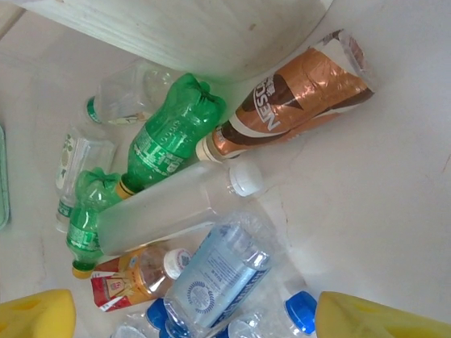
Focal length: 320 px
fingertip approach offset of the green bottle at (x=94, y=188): 28.0 centimetres
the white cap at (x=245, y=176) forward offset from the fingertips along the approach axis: 18.6 centimetres
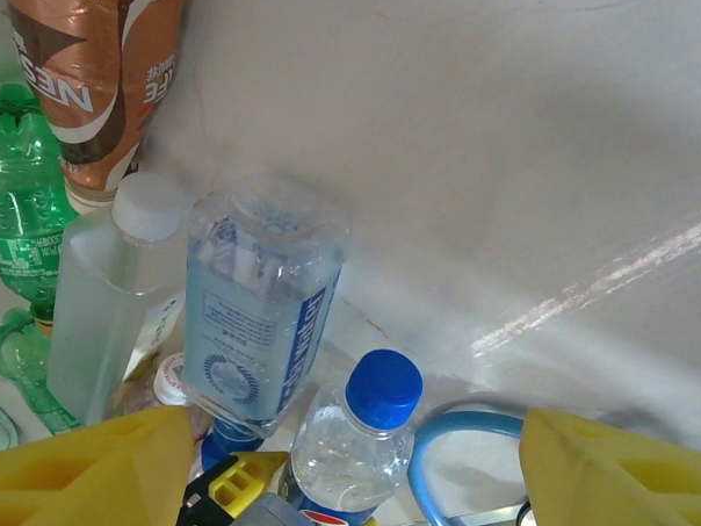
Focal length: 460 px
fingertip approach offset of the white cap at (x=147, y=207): 12.9 centimetres
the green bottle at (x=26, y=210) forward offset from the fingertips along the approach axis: 16.2 centimetres
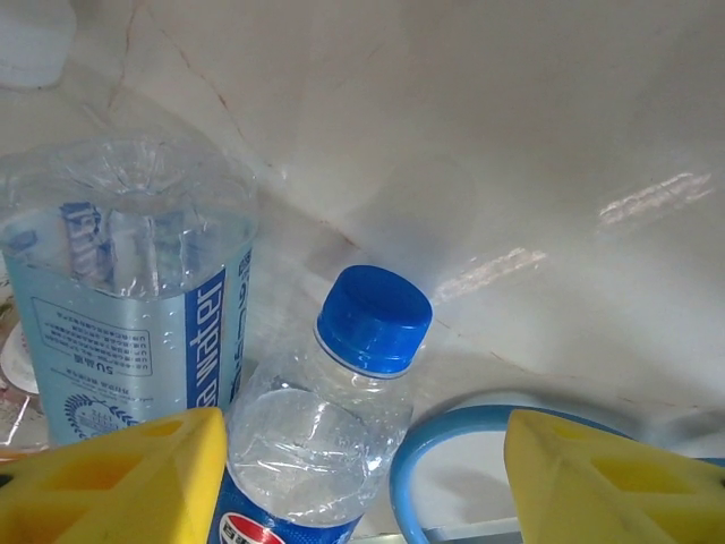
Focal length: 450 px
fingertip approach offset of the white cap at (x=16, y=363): 5.8 centimetres
